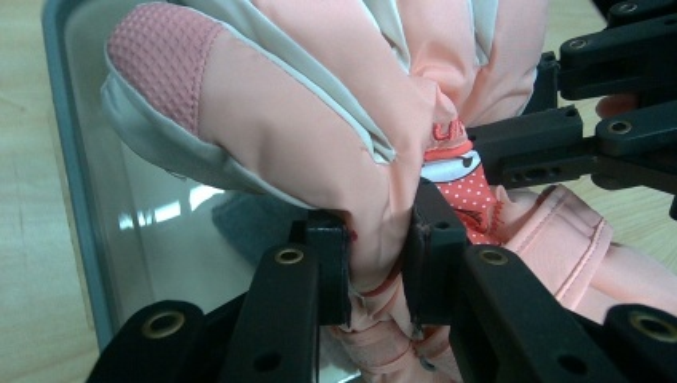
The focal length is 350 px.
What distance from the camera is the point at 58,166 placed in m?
0.205

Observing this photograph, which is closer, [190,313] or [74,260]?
[190,313]

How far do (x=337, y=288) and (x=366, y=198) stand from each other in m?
0.022

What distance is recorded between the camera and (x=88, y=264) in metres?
0.122

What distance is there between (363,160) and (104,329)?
116 millimetres

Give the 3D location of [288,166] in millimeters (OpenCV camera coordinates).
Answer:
(-11, -5, 75)

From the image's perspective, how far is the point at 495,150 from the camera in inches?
3.63

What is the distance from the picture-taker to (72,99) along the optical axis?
0.469ft

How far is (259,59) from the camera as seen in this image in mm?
69

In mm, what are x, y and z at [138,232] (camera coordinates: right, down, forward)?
(-118, 24, 203)

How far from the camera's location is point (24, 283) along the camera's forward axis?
180 millimetres

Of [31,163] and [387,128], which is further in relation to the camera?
[31,163]

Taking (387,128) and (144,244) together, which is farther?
(144,244)

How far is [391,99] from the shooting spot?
7.9 cm

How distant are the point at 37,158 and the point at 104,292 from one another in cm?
13.2

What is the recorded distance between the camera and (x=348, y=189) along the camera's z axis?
78 millimetres

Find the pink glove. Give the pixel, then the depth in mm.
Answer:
[320,120], 74 mm
